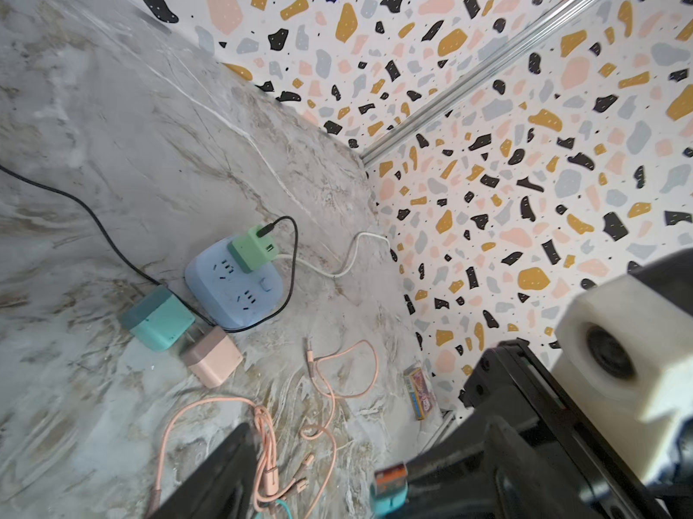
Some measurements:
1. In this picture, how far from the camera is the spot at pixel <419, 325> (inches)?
31.5 in.
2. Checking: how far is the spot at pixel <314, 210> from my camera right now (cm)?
57.9 cm.
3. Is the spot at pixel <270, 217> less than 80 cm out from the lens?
Yep.
